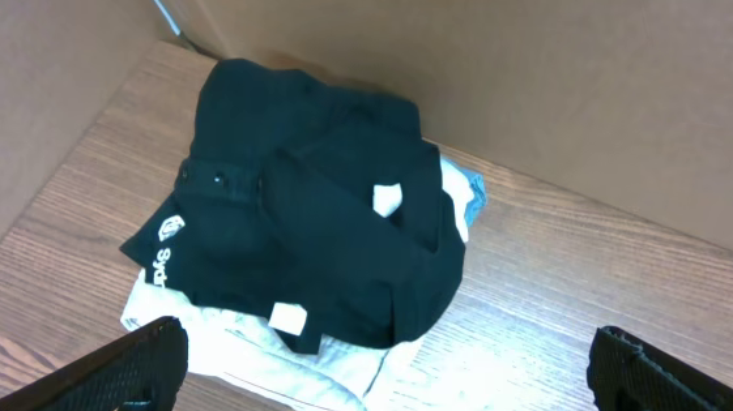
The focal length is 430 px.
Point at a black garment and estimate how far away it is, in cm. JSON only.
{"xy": [286, 240], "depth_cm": 32.5}
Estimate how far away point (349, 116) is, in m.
0.388
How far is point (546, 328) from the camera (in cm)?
45.1
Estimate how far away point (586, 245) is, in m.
0.487
